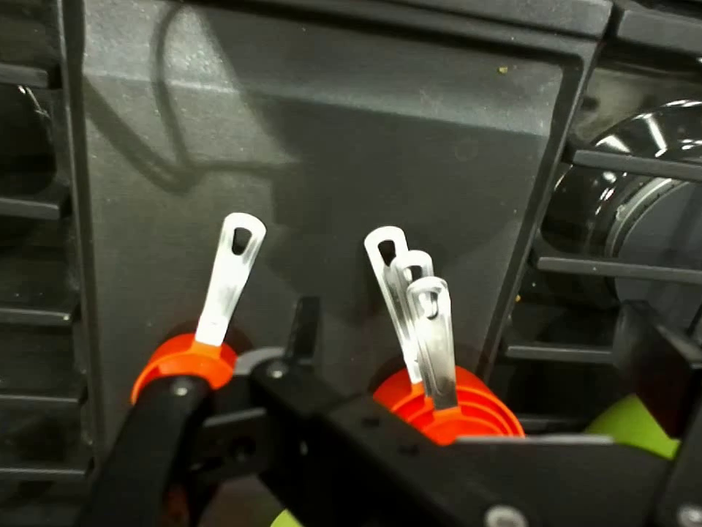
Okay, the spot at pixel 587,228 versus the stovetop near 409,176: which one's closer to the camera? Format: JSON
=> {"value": "stovetop near 409,176"}
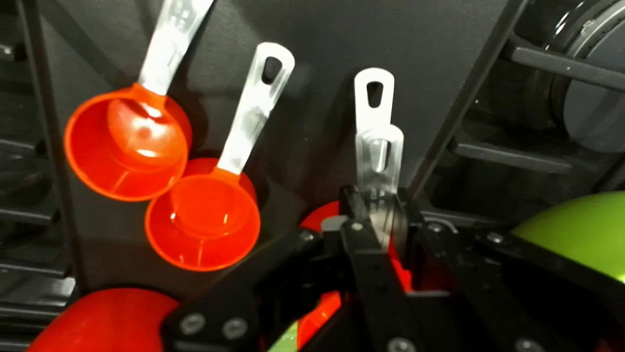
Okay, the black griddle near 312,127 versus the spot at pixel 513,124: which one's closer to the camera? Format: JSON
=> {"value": "black griddle near 312,127"}
